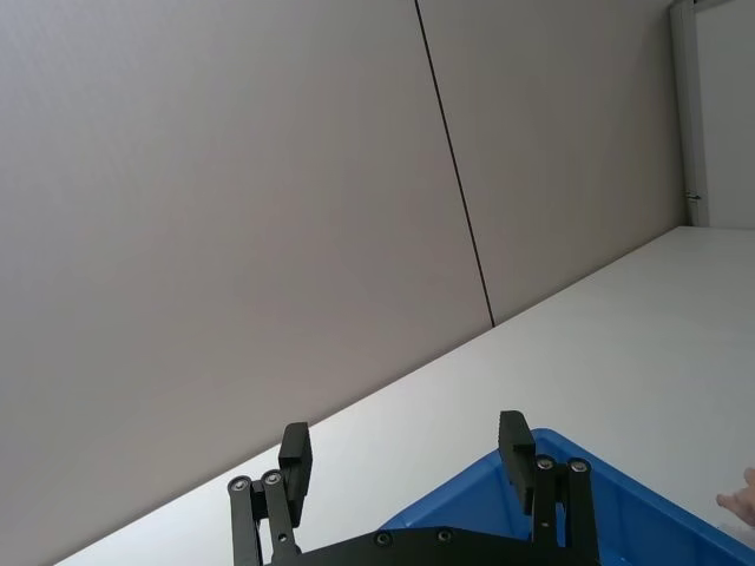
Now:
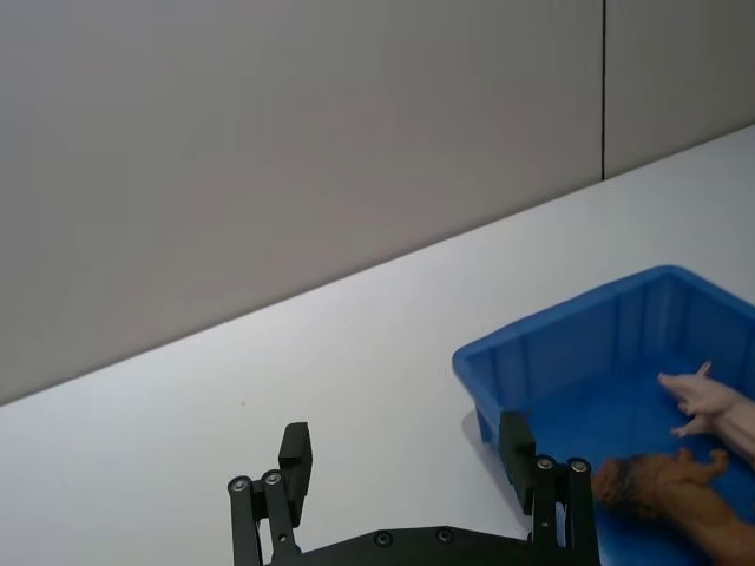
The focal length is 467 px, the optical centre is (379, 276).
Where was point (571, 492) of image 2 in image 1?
on the gripper
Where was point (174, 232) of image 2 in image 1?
[49, 445]
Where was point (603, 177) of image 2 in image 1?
[493, 323]
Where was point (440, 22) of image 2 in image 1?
[316, 213]
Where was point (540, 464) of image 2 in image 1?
on the gripper
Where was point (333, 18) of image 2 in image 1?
[213, 221]
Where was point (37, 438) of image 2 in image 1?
out of view
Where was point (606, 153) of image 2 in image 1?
[492, 302]
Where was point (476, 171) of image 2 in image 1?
[371, 336]
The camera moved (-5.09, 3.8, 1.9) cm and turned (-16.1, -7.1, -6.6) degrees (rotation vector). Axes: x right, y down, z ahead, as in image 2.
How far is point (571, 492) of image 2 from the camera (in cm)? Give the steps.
Same point in image 1: it moves with the camera, so can't triangulate
Estimated depth ≈ 14.5 cm
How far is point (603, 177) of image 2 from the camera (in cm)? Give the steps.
Same point in image 1: (493, 323)
Lens distortion: small
Without the rotation = (493, 323) rotated by (16.1, 7.1, 6.6) degrees = (559, 207)
Shift in x = 559 - 603 = -44 px
Pixels from centre = 559 - 379 = 180 px
Depth = (focal length * move right - pixels from centre * move ahead) / shift = (467 * (-5.09) - 180 * 1.9) / (-44) = (-2377.03 - 342) / (-44) = -2719.03 / (-44) = 61.8 cm
